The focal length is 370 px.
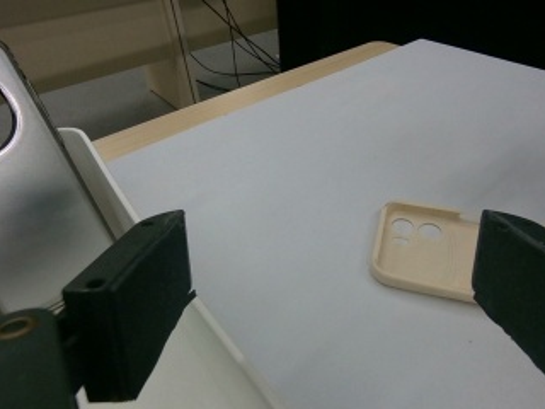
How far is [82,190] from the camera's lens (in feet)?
0.834

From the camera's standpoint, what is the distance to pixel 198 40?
166.6cm

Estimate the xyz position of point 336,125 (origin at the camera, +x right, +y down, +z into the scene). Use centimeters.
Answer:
(7.5, -9.1, 42.3)

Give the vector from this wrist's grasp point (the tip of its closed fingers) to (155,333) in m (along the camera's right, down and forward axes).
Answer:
(-0.043, 0.019, -0.033)

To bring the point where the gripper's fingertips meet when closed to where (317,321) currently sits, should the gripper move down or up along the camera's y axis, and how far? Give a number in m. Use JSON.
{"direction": "down", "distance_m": 0.067}

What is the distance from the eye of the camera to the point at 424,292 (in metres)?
0.243

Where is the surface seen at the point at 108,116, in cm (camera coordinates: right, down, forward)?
(-84.8, -45.6, 199.1)

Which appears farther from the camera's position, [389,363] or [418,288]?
[418,288]

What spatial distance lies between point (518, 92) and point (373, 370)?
42.4cm

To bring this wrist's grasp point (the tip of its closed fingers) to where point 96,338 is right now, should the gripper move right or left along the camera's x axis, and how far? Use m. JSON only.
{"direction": "left", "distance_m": 0.049}

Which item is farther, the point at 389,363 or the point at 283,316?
the point at 283,316

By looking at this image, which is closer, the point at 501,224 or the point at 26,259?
the point at 501,224

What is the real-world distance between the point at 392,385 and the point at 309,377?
0.153 feet

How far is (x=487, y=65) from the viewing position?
1.693ft

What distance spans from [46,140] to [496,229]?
25.1 centimetres

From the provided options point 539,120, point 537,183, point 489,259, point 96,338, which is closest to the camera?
point 96,338

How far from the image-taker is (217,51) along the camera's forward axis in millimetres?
2253

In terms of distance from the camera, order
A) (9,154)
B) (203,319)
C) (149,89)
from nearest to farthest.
(203,319), (9,154), (149,89)

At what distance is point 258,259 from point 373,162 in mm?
162

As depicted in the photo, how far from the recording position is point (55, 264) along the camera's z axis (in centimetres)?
25.3

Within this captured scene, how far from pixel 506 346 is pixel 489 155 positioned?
0.212 meters

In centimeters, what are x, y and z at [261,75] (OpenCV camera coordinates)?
(-5.9, -74.0, 213.8)

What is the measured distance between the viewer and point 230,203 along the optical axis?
13.03 inches

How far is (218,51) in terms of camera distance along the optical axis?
2.249 m

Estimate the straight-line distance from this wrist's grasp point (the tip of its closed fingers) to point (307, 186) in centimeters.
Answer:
23.1

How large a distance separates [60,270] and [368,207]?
0.234 metres

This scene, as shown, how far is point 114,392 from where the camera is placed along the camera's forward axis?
0.069 m
